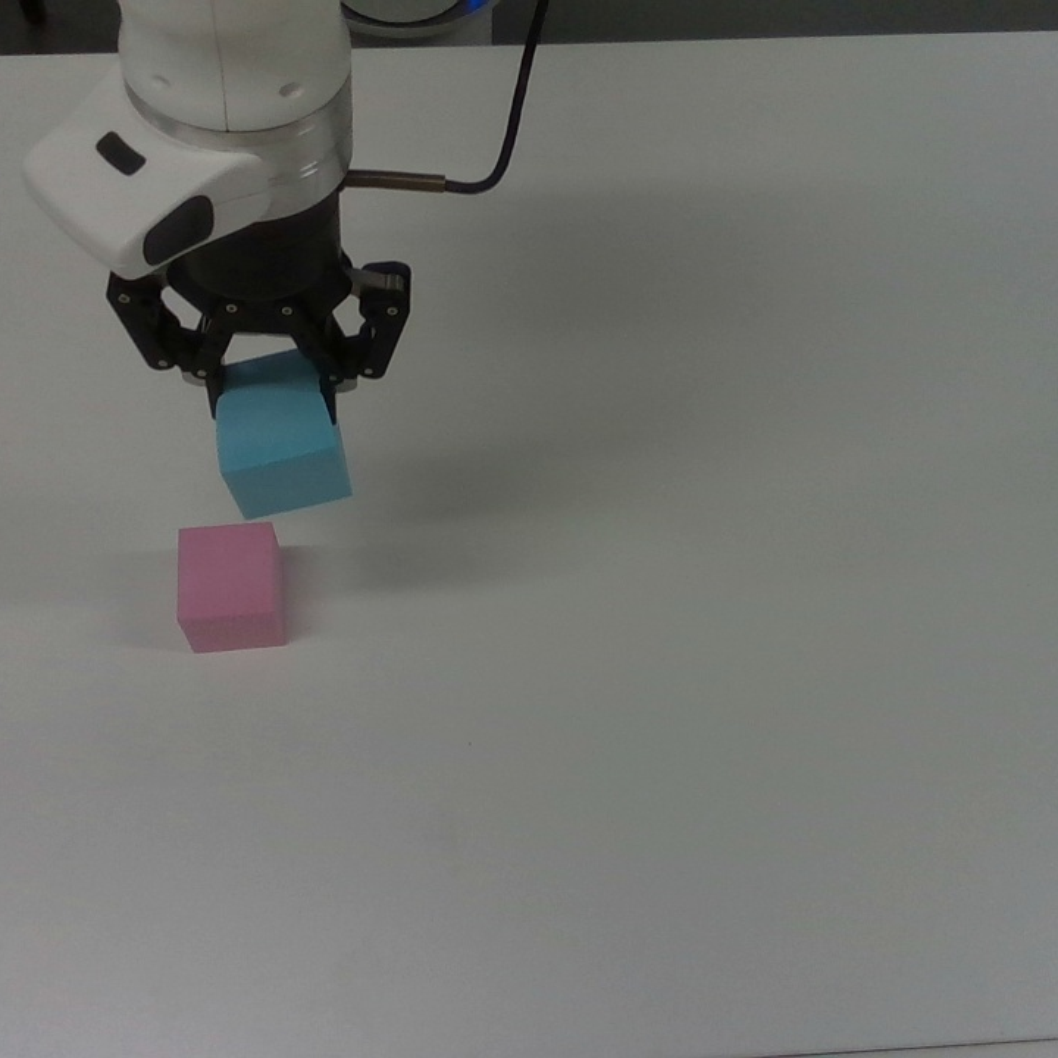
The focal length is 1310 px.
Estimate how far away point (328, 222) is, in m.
0.561
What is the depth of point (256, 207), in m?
0.511
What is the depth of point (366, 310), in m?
0.620
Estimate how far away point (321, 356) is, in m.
0.635
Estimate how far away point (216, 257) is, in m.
0.550
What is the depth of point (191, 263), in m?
0.563
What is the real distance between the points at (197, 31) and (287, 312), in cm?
17.3
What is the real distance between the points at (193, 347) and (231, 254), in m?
0.106
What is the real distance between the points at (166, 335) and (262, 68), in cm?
20.9
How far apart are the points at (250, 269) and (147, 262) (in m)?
0.065
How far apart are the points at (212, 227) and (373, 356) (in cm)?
14.8
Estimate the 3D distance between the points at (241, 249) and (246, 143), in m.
0.065
